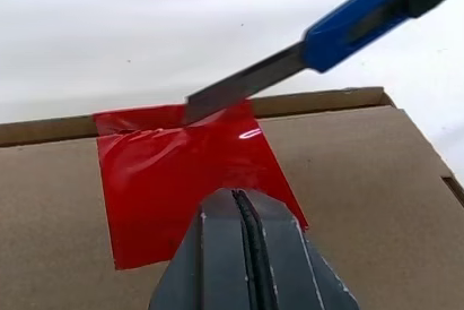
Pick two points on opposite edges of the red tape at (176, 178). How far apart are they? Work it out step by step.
Real size ≈ 4.6 cm
Edges: (104, 193), (276, 158)
Size in pixels = √((276 - 104)² + (193 - 158)²) = 176 px
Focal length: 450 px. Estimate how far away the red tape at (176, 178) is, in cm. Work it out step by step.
Depth = focal length × real size / size in pixels = 450 × 4.6 / 176 = 11.8 cm
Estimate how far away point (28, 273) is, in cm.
9.1
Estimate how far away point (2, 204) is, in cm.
10.1
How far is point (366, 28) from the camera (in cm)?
10.8
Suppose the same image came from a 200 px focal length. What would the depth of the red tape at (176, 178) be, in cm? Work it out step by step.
Depth = focal length × real size / size in pixels = 200 × 4.6 / 176 = 5.2 cm
